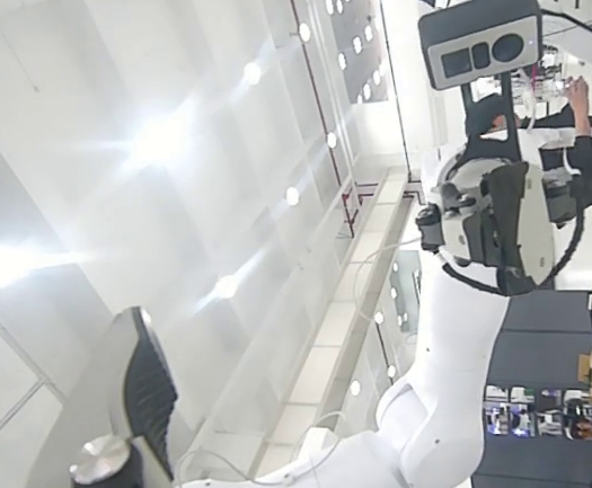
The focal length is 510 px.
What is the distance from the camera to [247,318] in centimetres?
514.1

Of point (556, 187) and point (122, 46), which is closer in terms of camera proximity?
point (556, 187)

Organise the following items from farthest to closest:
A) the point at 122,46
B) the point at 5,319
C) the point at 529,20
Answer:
the point at 122,46, the point at 5,319, the point at 529,20

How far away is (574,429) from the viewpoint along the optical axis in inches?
164.71

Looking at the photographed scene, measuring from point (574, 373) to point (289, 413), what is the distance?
2973 millimetres

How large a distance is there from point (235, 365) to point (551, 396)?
308.3 cm

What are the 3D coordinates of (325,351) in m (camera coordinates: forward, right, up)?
(5.720, 0.389, -1.242)

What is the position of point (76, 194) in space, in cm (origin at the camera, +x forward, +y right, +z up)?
(383.7, -144.4, 31.6)

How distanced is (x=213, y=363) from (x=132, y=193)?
5.443ft

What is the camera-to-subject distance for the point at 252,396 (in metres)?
5.094

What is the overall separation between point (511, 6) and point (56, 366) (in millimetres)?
4082

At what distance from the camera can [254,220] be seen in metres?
5.135

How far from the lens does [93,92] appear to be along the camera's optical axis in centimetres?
399.1

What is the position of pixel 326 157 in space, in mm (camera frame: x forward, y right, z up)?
(6404, 453, 1054)

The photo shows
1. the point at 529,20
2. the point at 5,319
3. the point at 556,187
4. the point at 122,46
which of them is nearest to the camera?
the point at 529,20

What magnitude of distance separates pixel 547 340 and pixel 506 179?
510.4cm

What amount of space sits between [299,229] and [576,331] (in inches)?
124.15

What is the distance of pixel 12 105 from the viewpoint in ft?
11.748

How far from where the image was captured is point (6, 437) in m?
3.590

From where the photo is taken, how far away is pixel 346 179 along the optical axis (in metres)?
6.624

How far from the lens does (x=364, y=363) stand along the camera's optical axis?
5848 mm

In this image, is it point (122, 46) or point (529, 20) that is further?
point (122, 46)

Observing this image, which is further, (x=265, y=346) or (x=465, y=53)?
(x=265, y=346)
